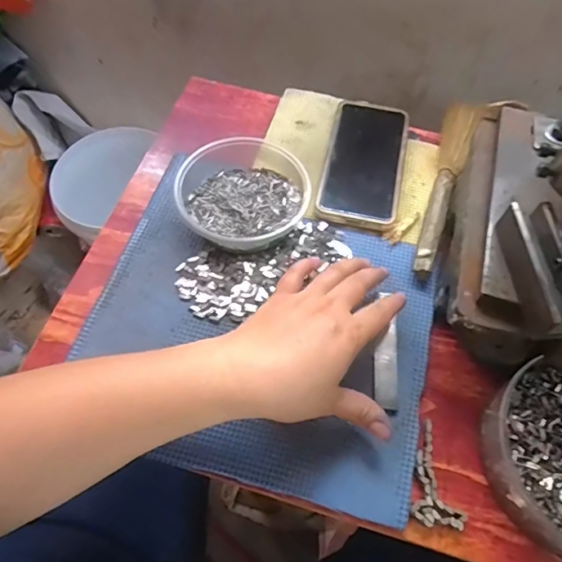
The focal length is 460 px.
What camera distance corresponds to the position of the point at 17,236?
0.943 meters

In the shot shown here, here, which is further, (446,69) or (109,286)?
(446,69)

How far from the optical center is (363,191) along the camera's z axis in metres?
0.441

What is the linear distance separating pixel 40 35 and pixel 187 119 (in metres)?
0.660

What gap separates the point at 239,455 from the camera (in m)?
0.334

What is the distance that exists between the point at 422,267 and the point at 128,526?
1.251 ft

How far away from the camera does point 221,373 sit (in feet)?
0.888

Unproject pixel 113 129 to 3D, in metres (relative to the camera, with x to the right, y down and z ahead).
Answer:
(-0.375, -0.339, 1.027)

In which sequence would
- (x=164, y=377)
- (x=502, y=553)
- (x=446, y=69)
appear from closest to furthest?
(x=164, y=377), (x=502, y=553), (x=446, y=69)

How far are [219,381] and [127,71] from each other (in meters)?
0.875

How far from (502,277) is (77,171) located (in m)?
0.974

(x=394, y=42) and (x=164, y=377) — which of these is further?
(x=394, y=42)

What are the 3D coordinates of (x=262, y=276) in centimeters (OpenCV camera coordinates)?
(-1.6, -0.4, 39.0)

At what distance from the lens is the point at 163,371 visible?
0.880ft

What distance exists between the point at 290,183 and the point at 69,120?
36.27 inches

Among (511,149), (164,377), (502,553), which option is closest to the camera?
(164,377)

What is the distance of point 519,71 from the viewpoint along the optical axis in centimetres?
58.2

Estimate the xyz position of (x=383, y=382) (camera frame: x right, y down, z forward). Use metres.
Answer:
(0.080, 0.079, 0.356)

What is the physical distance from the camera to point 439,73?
60.3 centimetres

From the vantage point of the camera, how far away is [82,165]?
1032mm

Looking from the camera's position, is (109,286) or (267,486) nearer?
(267,486)

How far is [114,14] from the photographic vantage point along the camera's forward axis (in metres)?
0.848

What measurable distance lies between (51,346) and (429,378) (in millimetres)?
313
